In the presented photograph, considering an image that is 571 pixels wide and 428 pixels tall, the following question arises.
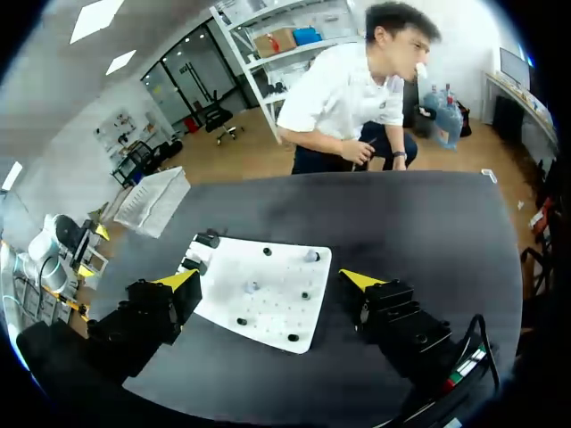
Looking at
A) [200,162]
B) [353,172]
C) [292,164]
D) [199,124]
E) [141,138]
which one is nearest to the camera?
[353,172]

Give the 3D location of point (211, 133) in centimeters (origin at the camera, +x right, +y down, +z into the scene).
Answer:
(-130.6, -152.2, 347.7)

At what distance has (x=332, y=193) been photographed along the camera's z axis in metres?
0.346

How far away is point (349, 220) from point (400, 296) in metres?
0.241

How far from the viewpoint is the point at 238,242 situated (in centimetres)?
34.6

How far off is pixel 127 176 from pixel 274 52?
3.620 meters

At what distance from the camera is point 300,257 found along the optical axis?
0.922 feet

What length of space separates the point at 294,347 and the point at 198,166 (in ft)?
9.132

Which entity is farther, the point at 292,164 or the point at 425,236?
the point at 292,164

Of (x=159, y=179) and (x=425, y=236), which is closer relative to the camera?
(x=425, y=236)

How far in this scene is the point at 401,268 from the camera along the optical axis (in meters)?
0.209

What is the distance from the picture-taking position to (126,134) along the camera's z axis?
298.0cm

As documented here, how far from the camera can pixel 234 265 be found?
31.5 cm

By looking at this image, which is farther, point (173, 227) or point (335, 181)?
point (173, 227)

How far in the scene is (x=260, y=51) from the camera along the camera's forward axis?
1213 millimetres

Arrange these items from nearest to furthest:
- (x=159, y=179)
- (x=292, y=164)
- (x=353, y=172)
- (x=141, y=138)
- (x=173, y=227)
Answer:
(x=353, y=172)
(x=173, y=227)
(x=159, y=179)
(x=292, y=164)
(x=141, y=138)

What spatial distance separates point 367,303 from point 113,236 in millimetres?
3547

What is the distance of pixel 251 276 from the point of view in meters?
0.288

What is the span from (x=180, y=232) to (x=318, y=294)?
1.248 feet

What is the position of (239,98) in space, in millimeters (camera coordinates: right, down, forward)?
(-744, -2283, 3413)

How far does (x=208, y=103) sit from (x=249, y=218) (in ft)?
13.865

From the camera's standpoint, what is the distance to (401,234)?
23.9 centimetres

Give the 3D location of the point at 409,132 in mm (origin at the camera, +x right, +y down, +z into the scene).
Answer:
(1338, -759, 1431)
